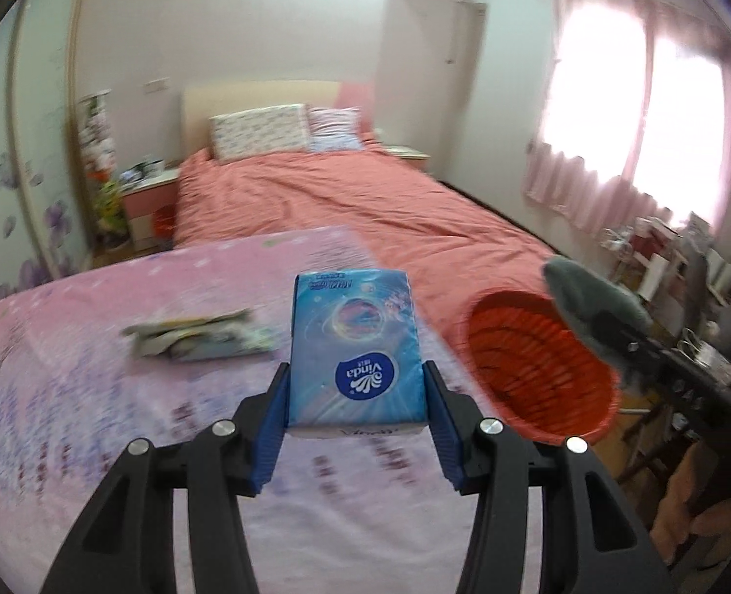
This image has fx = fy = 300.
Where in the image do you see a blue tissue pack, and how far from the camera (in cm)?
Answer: (356, 351), 10.7 centimeters
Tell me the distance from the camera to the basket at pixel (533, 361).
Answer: About 46.3 centimeters
